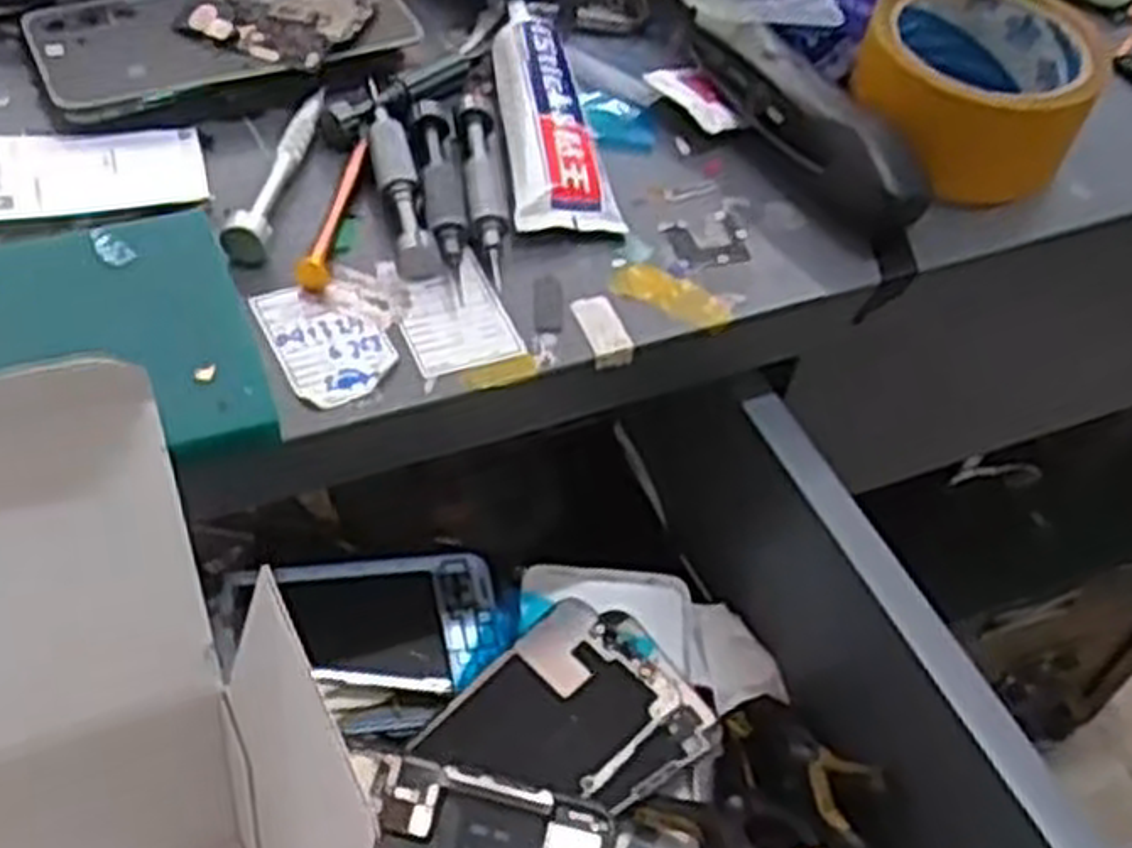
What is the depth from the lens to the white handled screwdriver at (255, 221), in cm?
50.1
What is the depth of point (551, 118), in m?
0.514
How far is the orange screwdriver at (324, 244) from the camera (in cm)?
49.0
